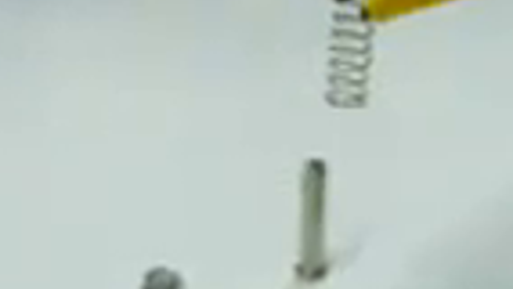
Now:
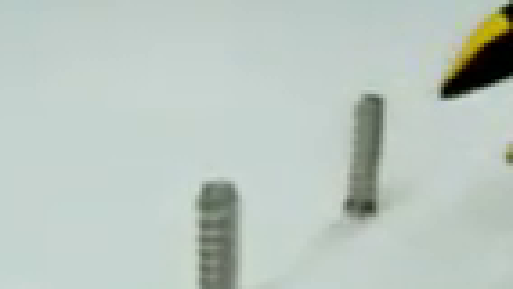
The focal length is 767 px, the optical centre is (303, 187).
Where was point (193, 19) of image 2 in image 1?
[142, 74]
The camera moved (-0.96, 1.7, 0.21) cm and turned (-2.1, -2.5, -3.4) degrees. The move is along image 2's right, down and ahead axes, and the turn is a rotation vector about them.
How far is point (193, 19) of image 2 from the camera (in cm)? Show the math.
Same point in image 1: (142, 74)
Lens distortion: small
Corrected for the turn = (142, 74) rotated by (2.1, 2.5, 3.4) degrees = (184, 38)
Disparity in y = 38 - 19 = 19 px
Pixels from centre = 38 - 187 = -149 px
Depth = (focal length * move down - pixels from centre * move ahead) / disparity = (767 * 1.7 - (-149) * 0.21) / 19 = (1303.9 - (-31.29)) / 19 = 1335.19 / 19 = 70.3 cm
